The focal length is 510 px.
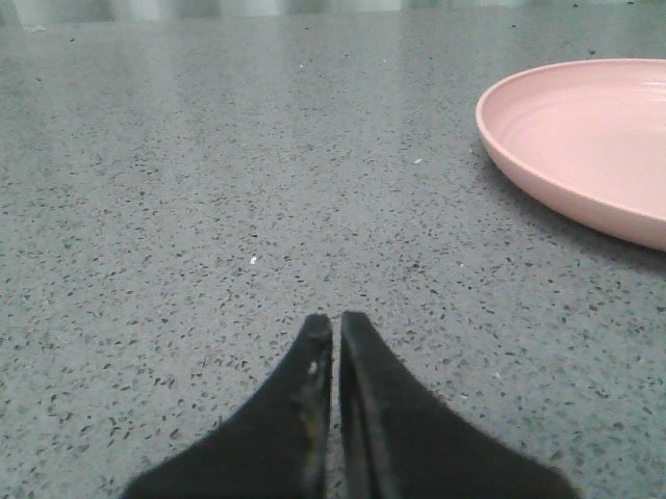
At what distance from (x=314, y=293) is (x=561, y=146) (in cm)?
17.8

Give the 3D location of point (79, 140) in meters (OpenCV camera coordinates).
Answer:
(-0.162, -0.056, 0.330)

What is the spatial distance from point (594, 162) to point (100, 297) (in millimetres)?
249

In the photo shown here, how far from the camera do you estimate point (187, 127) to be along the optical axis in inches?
13.52

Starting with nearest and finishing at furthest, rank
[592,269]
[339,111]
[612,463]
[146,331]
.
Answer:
[612,463], [146,331], [592,269], [339,111]

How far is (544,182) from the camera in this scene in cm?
21.7

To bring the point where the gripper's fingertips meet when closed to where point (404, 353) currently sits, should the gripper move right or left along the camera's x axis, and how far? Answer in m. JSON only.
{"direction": "right", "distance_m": 0.024}

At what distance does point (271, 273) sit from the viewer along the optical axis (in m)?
0.21

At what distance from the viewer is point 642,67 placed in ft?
1.07

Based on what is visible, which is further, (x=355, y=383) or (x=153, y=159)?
(x=153, y=159)

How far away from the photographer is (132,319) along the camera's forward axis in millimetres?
191

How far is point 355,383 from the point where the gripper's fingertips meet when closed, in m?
0.03

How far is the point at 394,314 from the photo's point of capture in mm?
189

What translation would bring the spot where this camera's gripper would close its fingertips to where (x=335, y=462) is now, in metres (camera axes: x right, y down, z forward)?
(0.001, 0.033, 0.029)

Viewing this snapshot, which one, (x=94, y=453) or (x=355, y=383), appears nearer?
(x=355, y=383)

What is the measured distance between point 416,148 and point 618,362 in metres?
0.17

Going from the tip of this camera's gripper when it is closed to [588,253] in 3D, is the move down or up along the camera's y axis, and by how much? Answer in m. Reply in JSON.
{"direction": "up", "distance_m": 0.023}

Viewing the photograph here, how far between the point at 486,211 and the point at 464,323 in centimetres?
7.8

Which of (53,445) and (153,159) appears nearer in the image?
(53,445)

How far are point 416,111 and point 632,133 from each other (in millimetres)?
130

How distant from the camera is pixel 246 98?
15.28 inches

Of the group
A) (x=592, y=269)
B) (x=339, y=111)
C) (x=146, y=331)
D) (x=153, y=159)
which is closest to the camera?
(x=146, y=331)

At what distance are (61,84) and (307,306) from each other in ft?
1.15

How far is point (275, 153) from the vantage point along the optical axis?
0.31 meters

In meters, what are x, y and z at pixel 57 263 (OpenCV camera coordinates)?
(-0.118, 0.015, 0.221)

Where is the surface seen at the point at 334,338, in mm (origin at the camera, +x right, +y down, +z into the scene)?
(0, 37, 174)

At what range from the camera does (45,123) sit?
35.6cm
